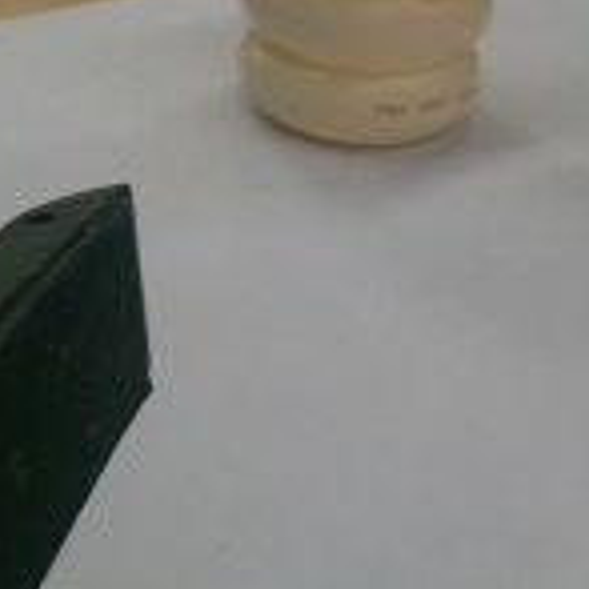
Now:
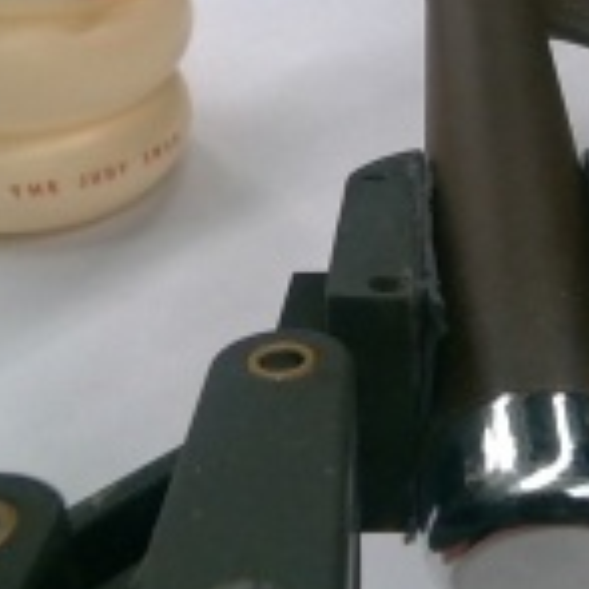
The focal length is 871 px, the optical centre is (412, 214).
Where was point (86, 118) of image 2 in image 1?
[426, 64]
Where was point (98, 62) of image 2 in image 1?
[440, 24]
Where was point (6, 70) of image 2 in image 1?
[385, 25]
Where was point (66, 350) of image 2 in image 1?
[412, 213]
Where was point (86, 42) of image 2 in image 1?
[435, 9]
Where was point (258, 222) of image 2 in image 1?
[529, 153]
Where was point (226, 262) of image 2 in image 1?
[510, 175]
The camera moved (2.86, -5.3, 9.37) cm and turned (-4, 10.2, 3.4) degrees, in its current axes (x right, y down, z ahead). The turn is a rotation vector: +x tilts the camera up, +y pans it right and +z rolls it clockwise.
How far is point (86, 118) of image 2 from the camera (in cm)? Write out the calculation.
In image 1: (426, 64)
Lens distortion: small
Corrected for the turn = (426, 64) rotated by (4, -10.2, -3.4) degrees = (258, 2)
Disparity in x = 258 - 86 = 172 px
Pixels from centre = 258 - 412 = -154 px
Depth = (focal length * move right - pixels from centre * move ahead) / disparity = (871 * 2.86 - (-154) * 9.37) / 172 = (2491.06 - (-1442.98)) / 172 = 3934.04 / 172 = 22.9 cm
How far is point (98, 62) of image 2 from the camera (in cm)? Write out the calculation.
In image 1: (440, 24)
Lens distortion: small
Corrected for the turn = (440, 24) rotated by (4, -10.2, -3.4) degrees = (270, -40)
Disparity in x = 270 - 98 = 172 px
Pixels from centre = 270 - 412 = -142 px
Depth = (focal length * move right - pixels from centre * move ahead) / disparity = (871 * 2.86 - (-142) * 9.37) / 172 = (2491.06 - (-1330.54)) / 172 = 3821.6 / 172 = 22.2 cm
